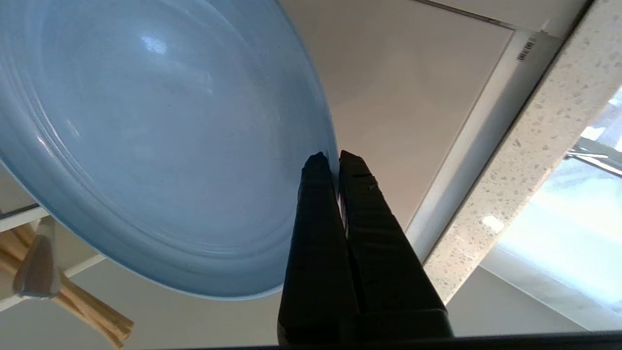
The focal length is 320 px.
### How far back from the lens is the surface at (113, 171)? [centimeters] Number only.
20.5

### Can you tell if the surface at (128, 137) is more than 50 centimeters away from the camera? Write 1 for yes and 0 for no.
0

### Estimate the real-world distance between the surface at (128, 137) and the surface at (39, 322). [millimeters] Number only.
193

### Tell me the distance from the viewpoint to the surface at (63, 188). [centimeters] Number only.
19.7

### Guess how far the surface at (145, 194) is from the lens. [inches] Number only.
8.1

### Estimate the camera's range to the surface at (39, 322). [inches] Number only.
10.2

